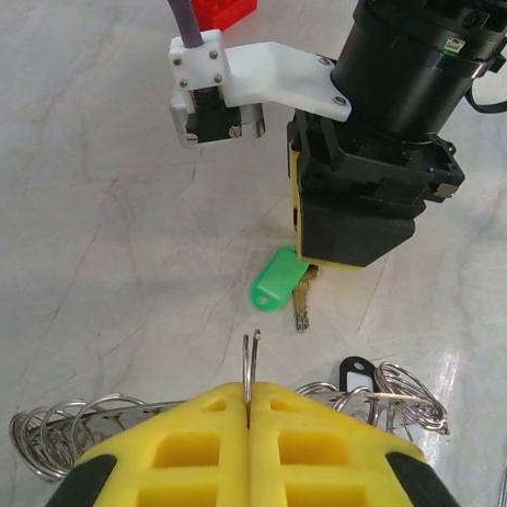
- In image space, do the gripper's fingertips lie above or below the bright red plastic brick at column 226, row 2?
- below
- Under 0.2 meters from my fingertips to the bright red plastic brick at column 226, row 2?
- no
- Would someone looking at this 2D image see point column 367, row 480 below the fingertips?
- yes
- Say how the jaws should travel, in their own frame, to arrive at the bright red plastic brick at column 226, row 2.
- 0.017 meters to the left / 0.099 meters up / 0.357 meters forward
